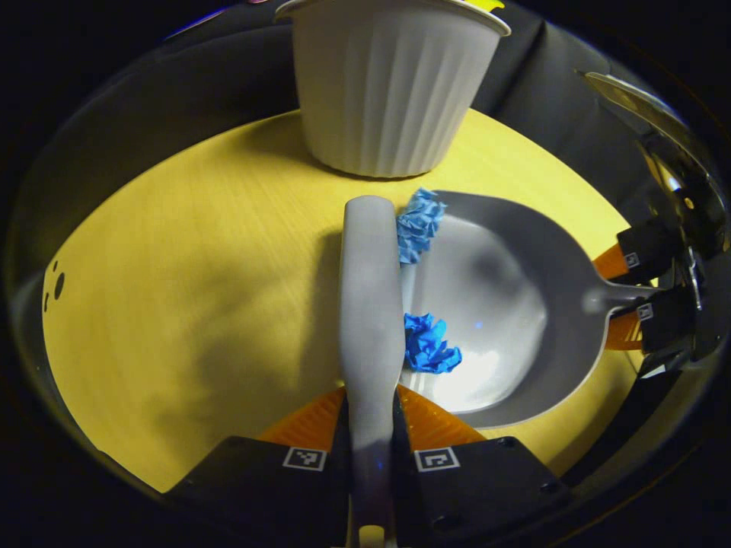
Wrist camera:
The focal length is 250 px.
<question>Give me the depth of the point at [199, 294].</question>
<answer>Approx. 18.5 cm.</answer>
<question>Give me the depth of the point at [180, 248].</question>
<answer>Approx. 20.3 cm.</answer>
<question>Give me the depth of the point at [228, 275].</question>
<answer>Approx. 19.3 cm.</answer>
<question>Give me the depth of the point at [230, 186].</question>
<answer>Approx. 23.8 cm.</answer>
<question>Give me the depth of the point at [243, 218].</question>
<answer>Approx. 21.9 cm.</answer>
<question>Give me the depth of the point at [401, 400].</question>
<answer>Approx. 11.8 cm.</answer>
